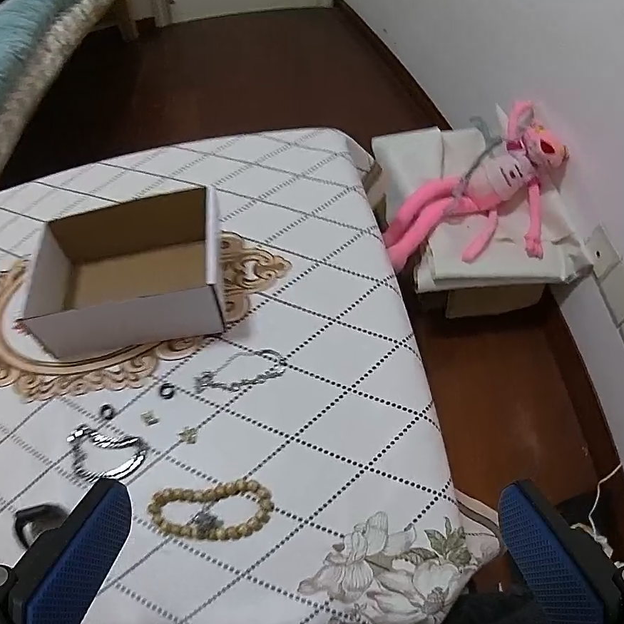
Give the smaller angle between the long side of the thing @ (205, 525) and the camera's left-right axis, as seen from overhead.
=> 11°.
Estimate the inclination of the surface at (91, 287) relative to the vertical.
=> 89°.
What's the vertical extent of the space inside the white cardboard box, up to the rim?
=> 67 mm.
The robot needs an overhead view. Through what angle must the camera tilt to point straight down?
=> 33°.
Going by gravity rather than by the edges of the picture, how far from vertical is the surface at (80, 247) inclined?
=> 8°.
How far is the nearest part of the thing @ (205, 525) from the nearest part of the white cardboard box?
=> 130 mm.
